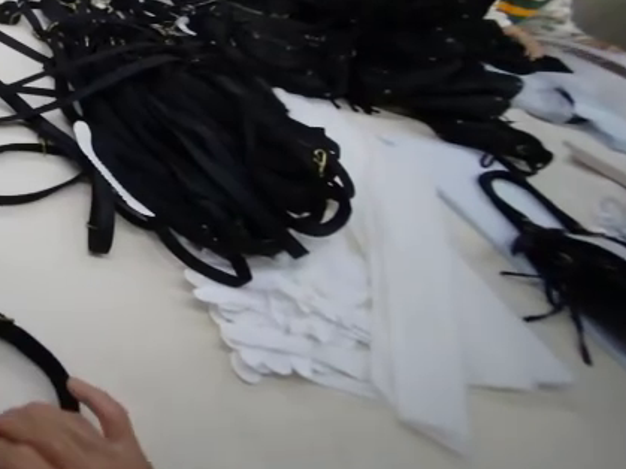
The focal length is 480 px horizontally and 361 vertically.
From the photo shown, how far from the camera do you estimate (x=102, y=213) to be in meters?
0.480

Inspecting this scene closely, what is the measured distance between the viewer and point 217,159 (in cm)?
57.1

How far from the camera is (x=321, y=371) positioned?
0.579 meters

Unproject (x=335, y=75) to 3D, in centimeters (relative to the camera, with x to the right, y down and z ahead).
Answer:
(6.8, -38.3, 97.4)

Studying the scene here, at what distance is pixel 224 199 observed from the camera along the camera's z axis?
563mm

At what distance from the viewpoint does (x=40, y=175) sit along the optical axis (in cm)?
48.4

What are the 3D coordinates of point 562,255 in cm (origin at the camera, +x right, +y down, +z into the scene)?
(33.1, 1.5, 102.7)

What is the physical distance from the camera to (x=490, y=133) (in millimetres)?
1296

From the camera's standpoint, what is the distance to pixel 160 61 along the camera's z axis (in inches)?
24.07

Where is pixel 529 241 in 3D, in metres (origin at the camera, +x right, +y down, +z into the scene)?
(0.304, -0.007, 1.049)

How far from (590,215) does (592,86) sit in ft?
3.459

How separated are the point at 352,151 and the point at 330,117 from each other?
0.363 ft

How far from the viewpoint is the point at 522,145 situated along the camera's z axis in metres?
1.335

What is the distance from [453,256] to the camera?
89.0 centimetres
